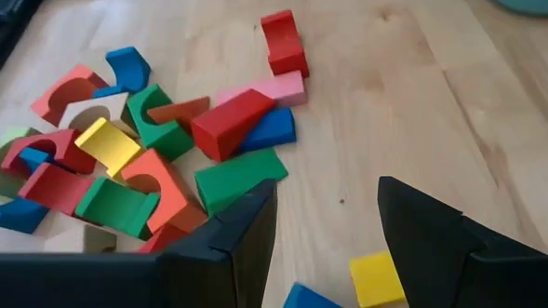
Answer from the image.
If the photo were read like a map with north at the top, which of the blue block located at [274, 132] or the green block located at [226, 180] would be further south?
the green block

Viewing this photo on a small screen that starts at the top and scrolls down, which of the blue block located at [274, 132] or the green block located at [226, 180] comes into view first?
the blue block

